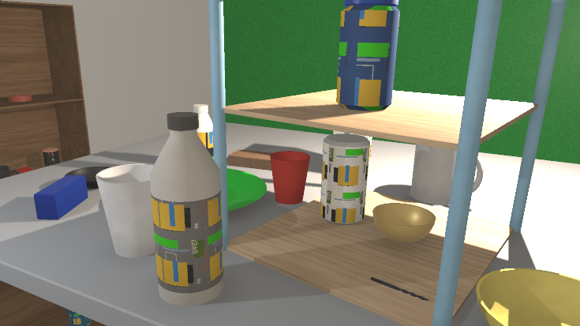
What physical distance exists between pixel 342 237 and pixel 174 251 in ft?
0.823

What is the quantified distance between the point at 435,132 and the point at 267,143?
0.756m

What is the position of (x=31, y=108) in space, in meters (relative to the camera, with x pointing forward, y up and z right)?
(1.638, 0.209, -0.989)

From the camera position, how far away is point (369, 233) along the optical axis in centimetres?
60.3

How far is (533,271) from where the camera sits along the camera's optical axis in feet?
1.481

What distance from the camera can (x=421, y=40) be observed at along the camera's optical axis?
274.6cm

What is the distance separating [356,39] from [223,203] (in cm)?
24.7

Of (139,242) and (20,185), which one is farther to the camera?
(20,185)

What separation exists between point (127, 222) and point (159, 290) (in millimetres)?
104

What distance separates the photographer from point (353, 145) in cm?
59.2

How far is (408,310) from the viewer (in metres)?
0.432

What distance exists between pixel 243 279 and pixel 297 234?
128 millimetres

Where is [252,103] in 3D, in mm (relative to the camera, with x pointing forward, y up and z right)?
(547, 75, -48)

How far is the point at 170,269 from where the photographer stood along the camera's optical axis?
42.8 centimetres

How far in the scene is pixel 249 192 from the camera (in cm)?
73.5

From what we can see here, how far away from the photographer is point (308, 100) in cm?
57.7

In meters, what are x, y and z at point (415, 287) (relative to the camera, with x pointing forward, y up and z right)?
(0.473, -0.136, 0.136)

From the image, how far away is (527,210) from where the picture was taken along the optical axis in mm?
717

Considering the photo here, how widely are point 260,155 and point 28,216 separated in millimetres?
442
